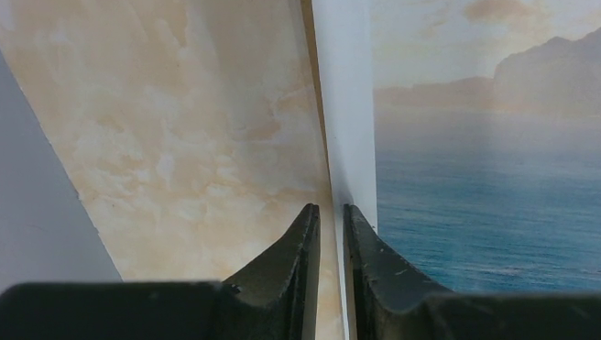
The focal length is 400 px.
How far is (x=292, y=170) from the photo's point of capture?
0.151m

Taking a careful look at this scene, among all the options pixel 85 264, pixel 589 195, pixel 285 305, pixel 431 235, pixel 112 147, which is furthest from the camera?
pixel 85 264

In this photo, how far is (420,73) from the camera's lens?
11.8 cm

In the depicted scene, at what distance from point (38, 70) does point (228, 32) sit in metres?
0.087

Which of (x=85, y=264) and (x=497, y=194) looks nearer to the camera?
(x=497, y=194)

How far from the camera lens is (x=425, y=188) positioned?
0.448 feet

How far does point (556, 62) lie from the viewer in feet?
0.346

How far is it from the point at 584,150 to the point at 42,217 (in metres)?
0.238

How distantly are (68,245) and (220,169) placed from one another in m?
0.111

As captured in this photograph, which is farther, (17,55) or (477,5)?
(17,55)

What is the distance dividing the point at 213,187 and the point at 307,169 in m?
0.043

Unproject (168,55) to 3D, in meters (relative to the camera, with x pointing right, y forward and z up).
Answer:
(-0.046, 0.143, 0.041)

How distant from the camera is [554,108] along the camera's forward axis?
111 mm

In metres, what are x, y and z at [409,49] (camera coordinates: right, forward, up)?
(0.033, 0.116, 0.036)

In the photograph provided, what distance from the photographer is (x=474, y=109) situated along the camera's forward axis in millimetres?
119

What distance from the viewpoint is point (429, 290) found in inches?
2.80

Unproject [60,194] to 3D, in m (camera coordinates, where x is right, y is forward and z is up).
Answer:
(-0.115, 0.198, -0.012)

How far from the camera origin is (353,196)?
0.146 m

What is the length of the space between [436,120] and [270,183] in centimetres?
6.8

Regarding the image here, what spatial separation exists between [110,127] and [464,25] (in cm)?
13.9

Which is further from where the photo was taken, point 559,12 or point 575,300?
point 559,12

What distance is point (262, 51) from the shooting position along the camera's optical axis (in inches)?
5.17

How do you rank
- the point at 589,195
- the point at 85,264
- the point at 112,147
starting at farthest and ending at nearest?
the point at 85,264
the point at 112,147
the point at 589,195
